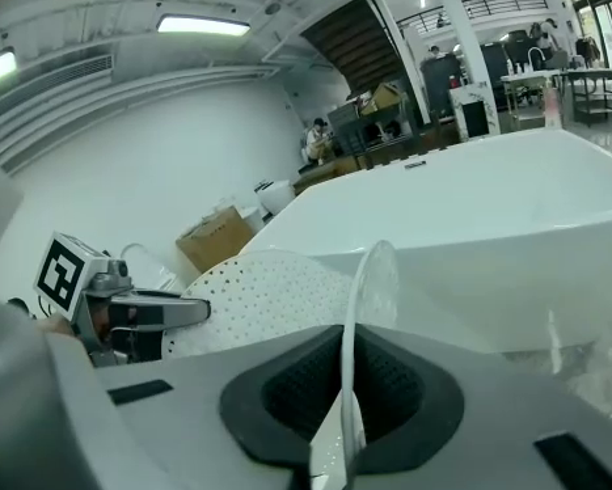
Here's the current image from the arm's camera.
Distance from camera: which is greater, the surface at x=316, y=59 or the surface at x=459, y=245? the surface at x=316, y=59
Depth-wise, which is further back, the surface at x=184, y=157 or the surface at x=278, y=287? the surface at x=184, y=157
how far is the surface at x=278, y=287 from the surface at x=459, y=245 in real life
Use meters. approx. 0.36 m
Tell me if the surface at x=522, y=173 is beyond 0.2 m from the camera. yes
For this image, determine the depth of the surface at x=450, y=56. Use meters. approx. 1.58 m
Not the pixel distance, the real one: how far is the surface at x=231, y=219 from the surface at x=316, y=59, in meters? approx. 4.89 m
